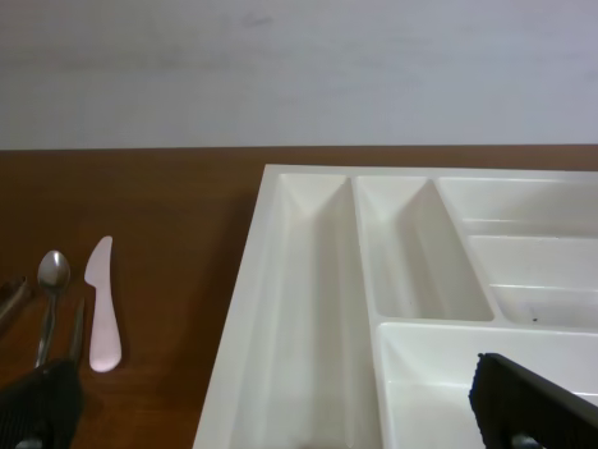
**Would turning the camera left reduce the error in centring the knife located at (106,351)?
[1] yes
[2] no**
[1] yes

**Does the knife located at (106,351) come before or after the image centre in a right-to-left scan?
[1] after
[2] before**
[1] after

